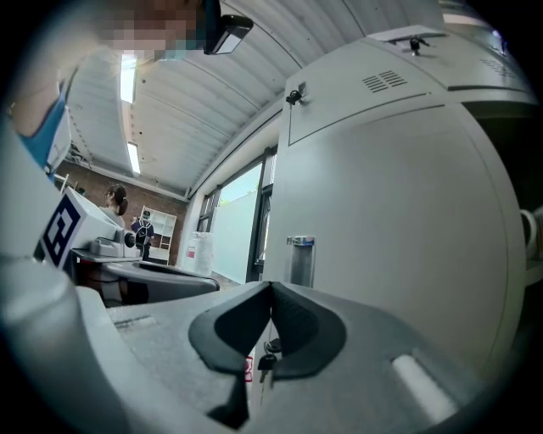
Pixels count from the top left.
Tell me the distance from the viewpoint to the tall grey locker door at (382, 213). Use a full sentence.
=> In camera coordinates, the tall grey locker door at (382, 213) has a depth of 10.5 centimeters.
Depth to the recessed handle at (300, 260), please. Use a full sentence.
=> The picture puts the recessed handle at (300, 260) at a depth of 15.7 centimeters.
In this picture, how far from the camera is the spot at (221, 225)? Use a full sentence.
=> The z-distance from the camera to the spot at (221, 225) is 234.8 centimeters.
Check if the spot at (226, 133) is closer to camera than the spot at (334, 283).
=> No.
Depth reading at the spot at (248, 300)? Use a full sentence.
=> From the lens, the spot at (248, 300) is about 7.3 centimeters away.
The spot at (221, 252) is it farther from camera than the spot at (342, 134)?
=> Yes.
